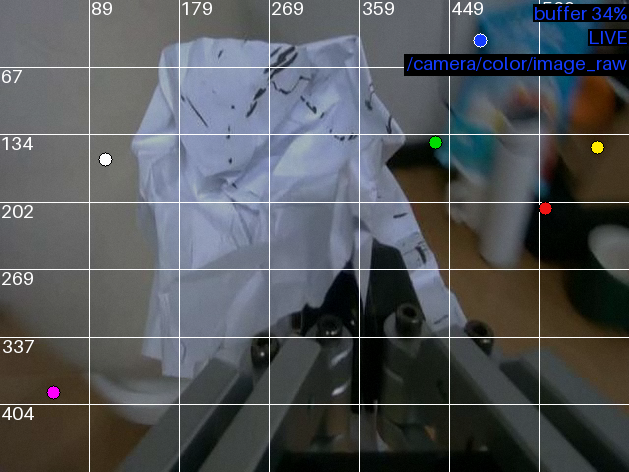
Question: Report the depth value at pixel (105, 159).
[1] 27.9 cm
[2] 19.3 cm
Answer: [1]

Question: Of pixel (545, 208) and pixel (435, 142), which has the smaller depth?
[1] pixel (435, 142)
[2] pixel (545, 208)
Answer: [2]

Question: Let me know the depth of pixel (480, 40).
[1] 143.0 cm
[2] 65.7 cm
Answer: [2]

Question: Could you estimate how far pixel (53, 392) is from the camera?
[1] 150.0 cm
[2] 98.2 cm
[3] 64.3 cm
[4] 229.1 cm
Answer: [3]

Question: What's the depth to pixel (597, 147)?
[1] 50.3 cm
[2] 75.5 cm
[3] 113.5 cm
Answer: [1]

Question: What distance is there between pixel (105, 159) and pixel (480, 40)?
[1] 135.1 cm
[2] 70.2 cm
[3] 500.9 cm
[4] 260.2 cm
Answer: [2]

